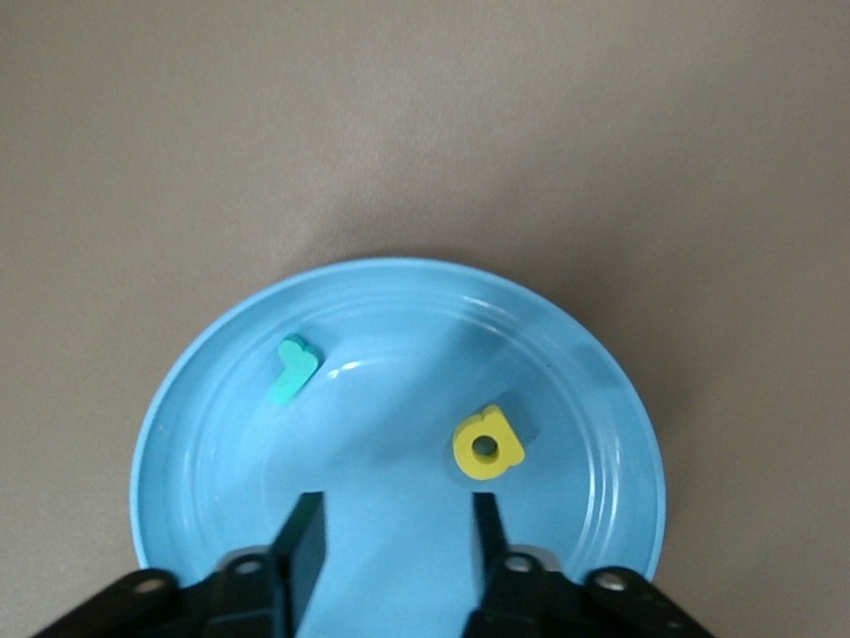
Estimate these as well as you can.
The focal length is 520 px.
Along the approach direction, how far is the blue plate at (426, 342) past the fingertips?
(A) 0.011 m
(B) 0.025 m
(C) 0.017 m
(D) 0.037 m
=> (D) 0.037 m
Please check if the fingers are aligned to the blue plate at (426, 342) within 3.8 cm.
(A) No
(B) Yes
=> (A) No
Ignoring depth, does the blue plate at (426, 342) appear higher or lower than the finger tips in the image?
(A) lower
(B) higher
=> (B) higher
